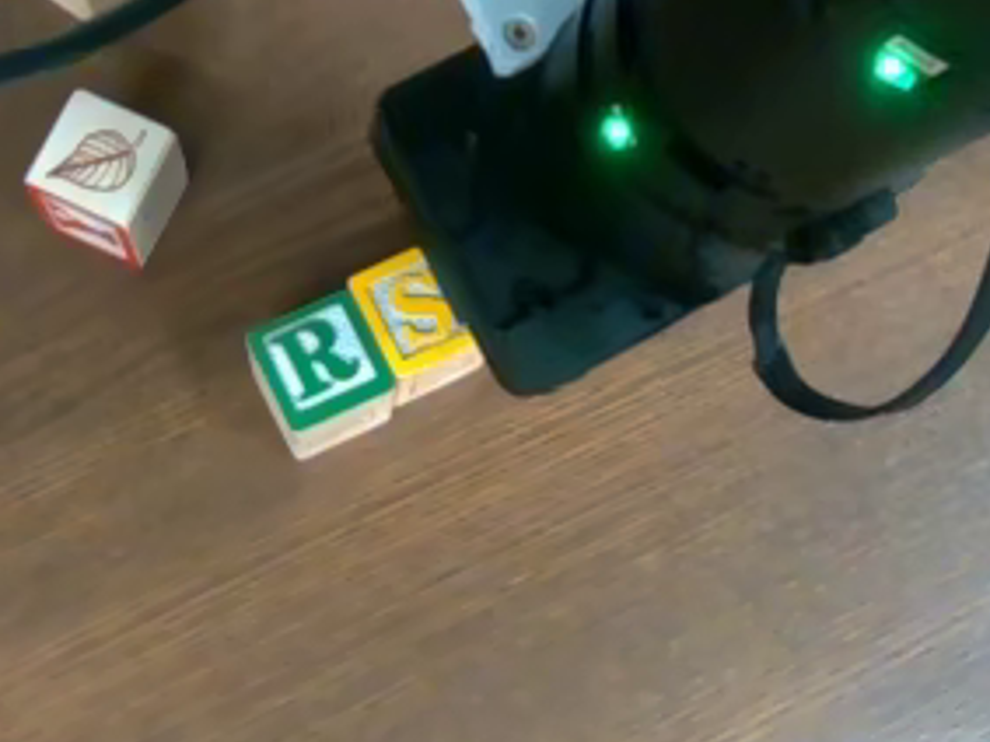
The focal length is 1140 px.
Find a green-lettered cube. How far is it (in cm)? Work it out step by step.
Pixel: (316, 355)
Opposite edges: (266, 401), (381, 348)
Apparent span = sqrt((381 - 266)^2 + (401 - 348)^2) = 127 px
Real span ≈ 3.3 cm
Distance from the camera = focal length * real span / apparent span = 1140 * 3.3 / 127 = 29.6 cm
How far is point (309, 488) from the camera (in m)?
0.32
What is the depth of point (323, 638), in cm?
31.2
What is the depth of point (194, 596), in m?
0.31
